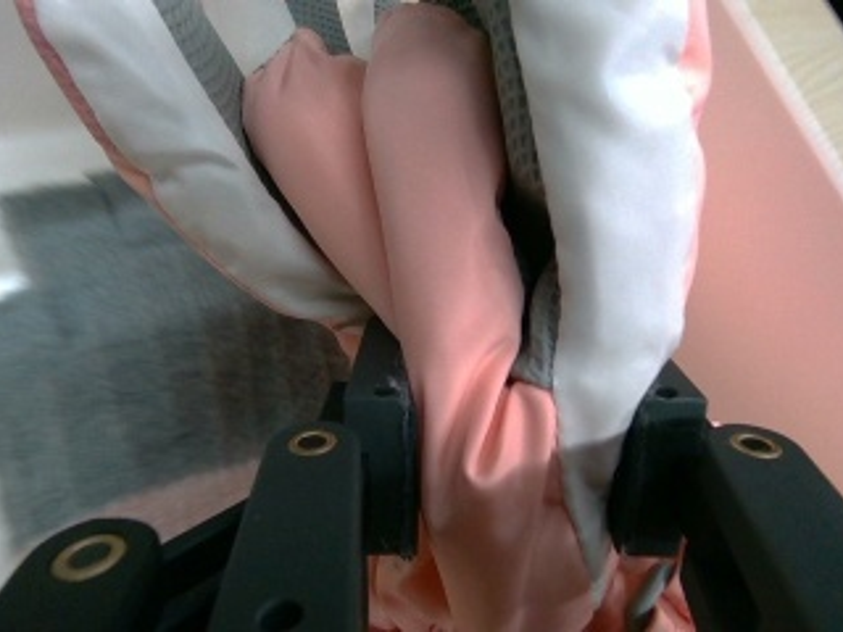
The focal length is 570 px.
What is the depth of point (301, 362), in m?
0.204
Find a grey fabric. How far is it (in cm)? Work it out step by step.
Position in the image: (125, 375)
Endpoints: (55, 189), (189, 472)
Apparent size = sqrt((189 - 55)**2 + (472 - 189)**2) = 313 px
Physical size ~ 10.3 cm
Distance = focal length * physical size / apparent size = 570 * 10.3 / 313 = 18.8 cm
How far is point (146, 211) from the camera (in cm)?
19.6
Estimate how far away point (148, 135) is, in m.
0.075
